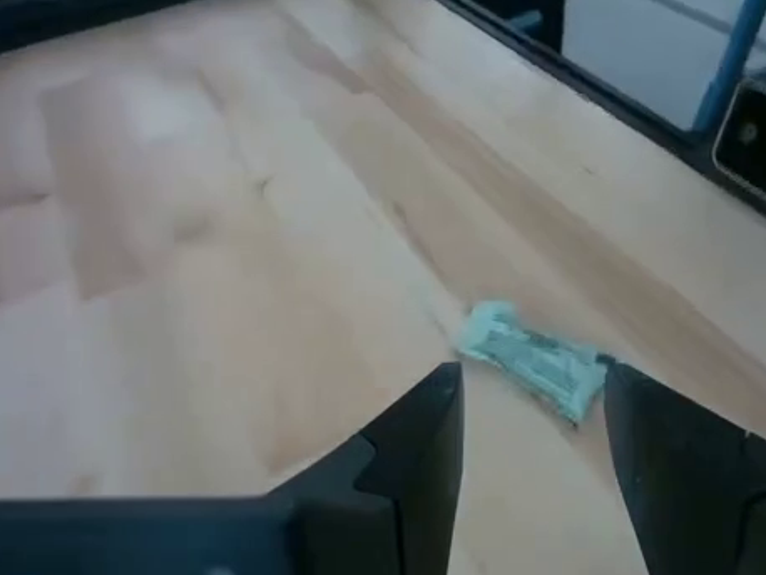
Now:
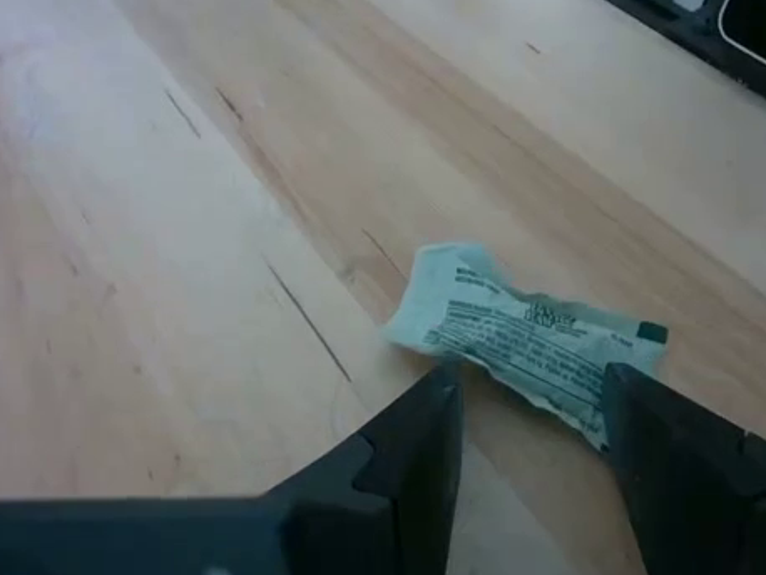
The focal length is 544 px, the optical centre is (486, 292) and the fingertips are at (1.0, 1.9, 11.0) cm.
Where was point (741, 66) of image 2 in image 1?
[730, 184]
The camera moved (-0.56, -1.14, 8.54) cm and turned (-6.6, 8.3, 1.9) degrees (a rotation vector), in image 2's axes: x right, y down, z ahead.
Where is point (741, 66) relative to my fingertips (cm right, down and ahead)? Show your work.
Same point in image 1: (730, 184)
Lens distortion: small
Corrected for the turn = (730, 184) rotated by (6.6, -8.3, -1.9) degrees = (642, 118)
Parallax in x = 642 - 741 = -99 px
Pixels from centre = 642 - 486 = 156 px
Depth = (focal length × move right - pixels from centre × move ahead) / parallax = (544 × (-0.56) - 156 × 8.54) / (-99) = (-304.64 - 1332.24) / (-99) = -1636.88 / (-99) = 16.5 cm
Right of the camera ≈ 7.9 cm
Down from the camera ≈ -7.0 cm
From the fingertips = (right, down, depth) - fingertips = (7.9, -7.0, 16.5) - (1.0, 1.9, 11.0) = (6.9, -8.9, 5.5) cm
Would closing now pinch that exact spot? no
